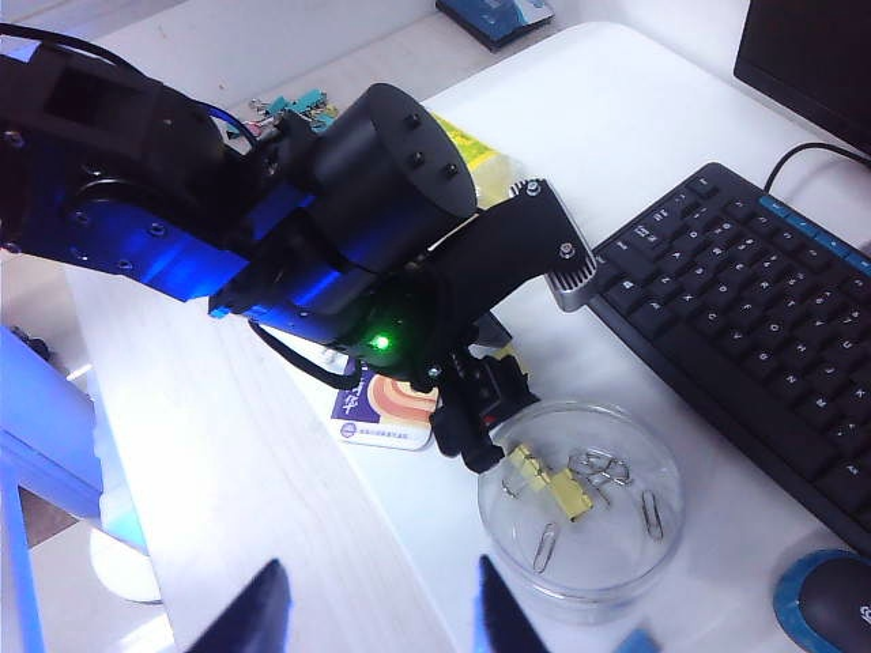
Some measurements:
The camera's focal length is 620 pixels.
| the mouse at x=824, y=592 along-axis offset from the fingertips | 11.8 cm. |
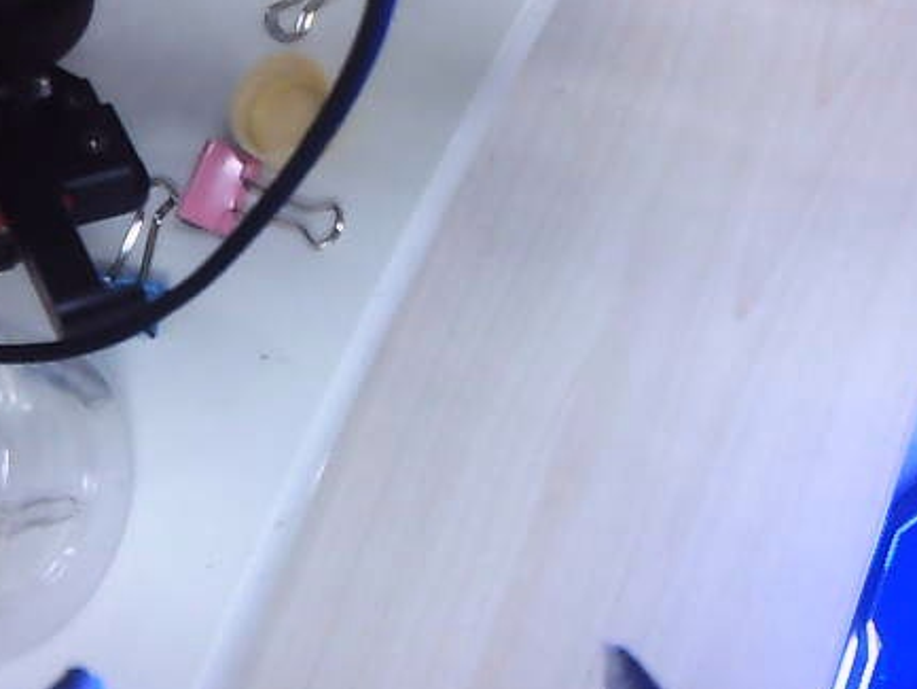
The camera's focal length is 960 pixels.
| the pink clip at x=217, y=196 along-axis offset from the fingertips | 20.0 cm. |
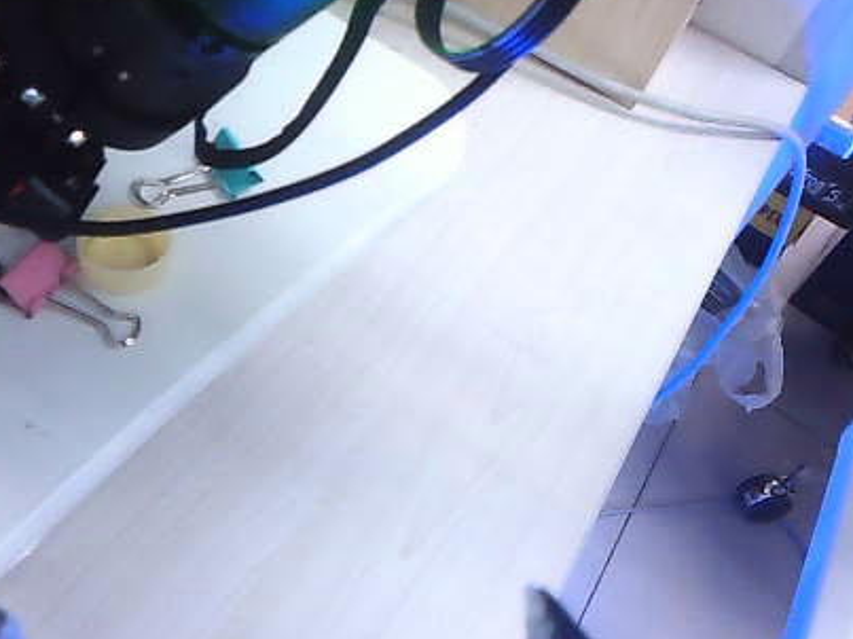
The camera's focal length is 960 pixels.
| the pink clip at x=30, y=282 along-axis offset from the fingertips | 21.5 cm. |
